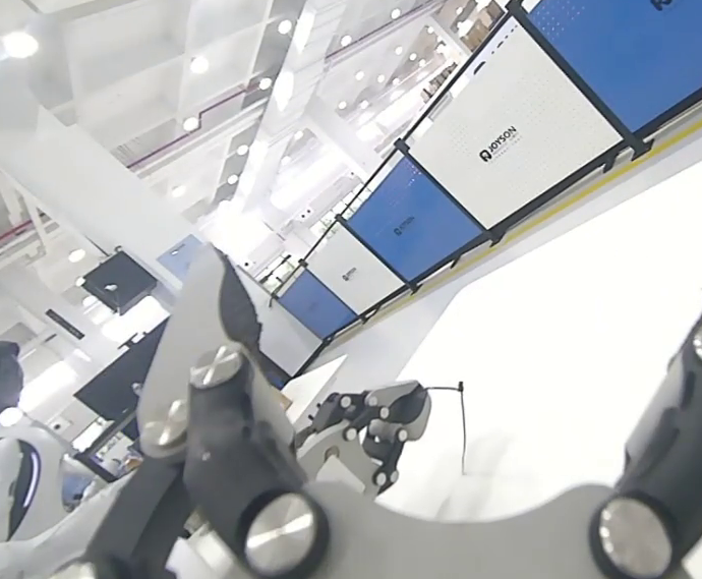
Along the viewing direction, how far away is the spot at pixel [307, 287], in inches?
205.3 inches, roughly.
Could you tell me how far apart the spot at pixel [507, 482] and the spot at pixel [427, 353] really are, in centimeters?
Close to 38.8 centimeters.
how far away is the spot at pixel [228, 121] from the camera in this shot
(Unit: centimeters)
The spot at pixel [228, 121] sits about 727.3 centimeters away.
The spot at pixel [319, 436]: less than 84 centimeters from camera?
yes
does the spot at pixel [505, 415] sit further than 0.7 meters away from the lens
no
